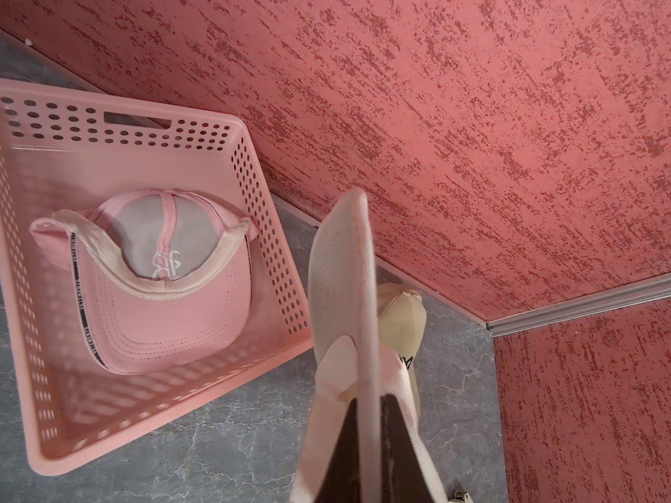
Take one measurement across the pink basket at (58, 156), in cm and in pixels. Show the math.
Physical size ~ 34.0 cm
Edges: (118, 97), (173, 419)
Size in pixels = sqrt((173 - 118)**2 + (419 - 97)**2) = 327 px
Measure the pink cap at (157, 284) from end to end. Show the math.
Physical size ~ 20.5 cm
Edges: (133, 191), (178, 365)
Size in pixels = sqrt((178 - 133)**2 + (365 - 191)**2) = 180 px
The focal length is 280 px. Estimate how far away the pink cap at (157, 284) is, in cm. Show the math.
Distance = focal length * physical size / size in pixels = 280 * 20.5 / 180 = 31.9 cm
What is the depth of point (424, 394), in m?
0.571
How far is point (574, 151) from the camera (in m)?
0.396
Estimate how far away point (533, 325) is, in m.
0.768
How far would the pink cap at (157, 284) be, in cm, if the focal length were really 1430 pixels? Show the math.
Distance = focal length * physical size / size in pixels = 1430 * 20.5 / 180 = 162.9 cm
